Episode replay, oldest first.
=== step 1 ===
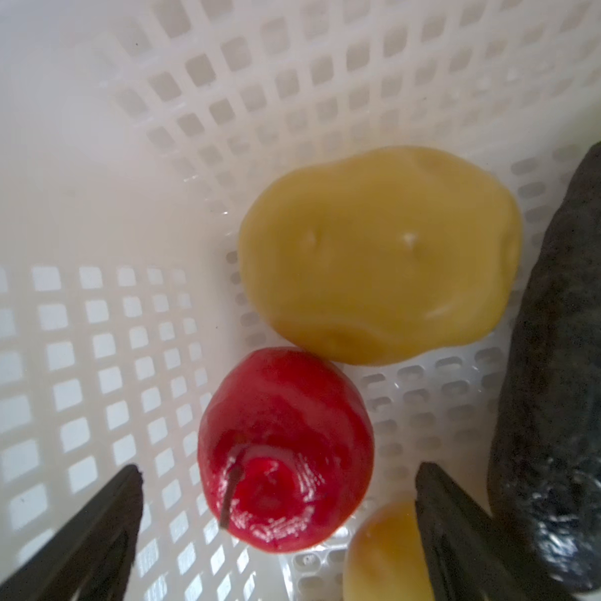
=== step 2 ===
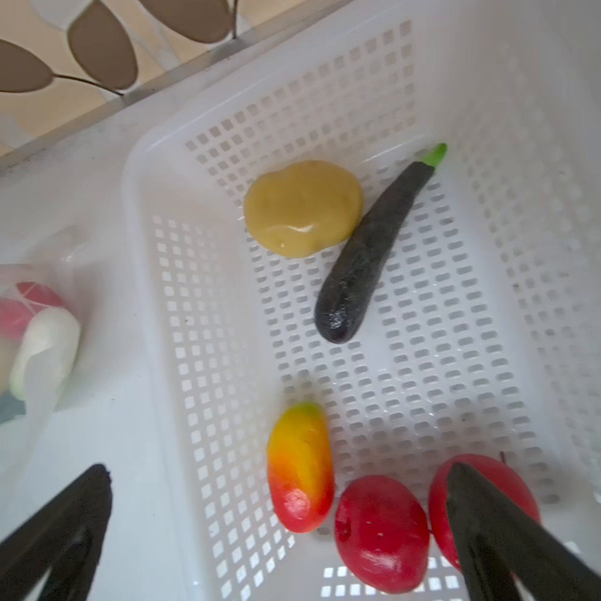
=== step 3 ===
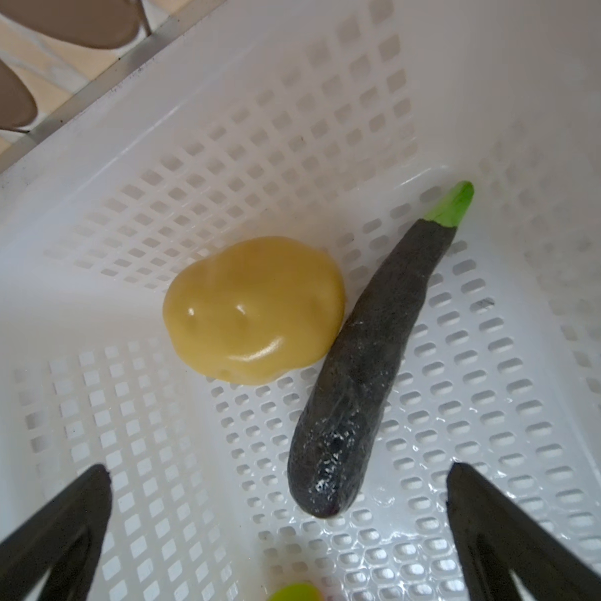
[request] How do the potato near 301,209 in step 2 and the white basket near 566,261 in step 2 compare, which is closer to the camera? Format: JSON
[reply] {"value": "white basket"}
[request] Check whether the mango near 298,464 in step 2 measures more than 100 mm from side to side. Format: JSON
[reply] {"value": false}
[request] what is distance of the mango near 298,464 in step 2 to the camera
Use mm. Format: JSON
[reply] {"value_mm": 235}
